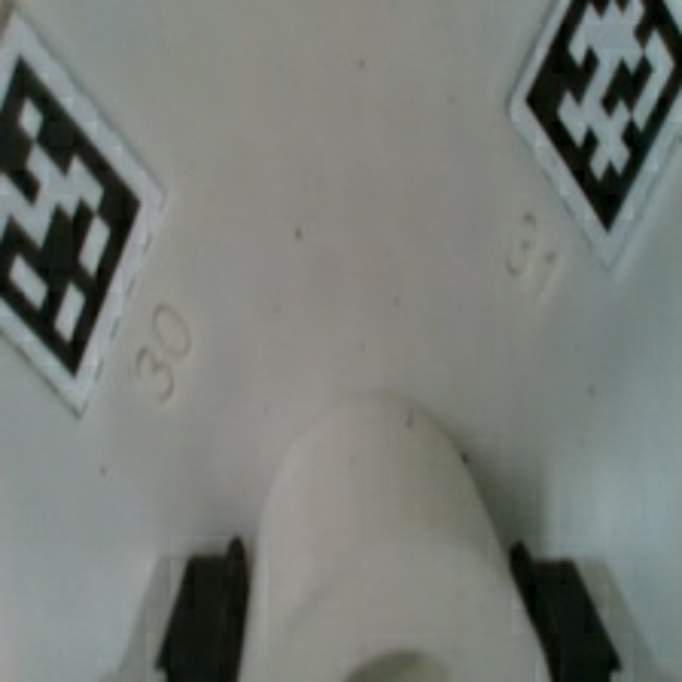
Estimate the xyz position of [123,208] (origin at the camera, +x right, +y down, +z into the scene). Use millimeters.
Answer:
(-33, -11, 73)

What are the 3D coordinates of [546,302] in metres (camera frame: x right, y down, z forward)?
(0.033, -0.003, 0.079)

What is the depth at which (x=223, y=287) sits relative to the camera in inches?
2.96

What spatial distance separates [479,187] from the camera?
0.07 metres

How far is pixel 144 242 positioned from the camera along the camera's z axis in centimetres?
7.3

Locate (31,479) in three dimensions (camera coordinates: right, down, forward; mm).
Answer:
(-51, 13, 78)

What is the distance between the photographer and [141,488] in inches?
3.12

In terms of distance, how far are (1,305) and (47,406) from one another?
1.1 cm

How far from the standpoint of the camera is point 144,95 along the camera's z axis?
7.0cm

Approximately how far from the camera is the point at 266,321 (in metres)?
0.08

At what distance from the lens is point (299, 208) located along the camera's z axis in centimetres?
7.4

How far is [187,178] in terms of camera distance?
0.238ft

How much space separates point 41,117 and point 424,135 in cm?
5.6

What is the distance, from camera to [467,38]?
0.07 metres

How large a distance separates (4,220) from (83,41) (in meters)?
0.02

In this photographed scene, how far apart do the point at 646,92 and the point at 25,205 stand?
0.10m

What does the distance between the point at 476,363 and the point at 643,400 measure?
0.03 meters

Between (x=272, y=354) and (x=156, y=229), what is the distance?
2.0 centimetres
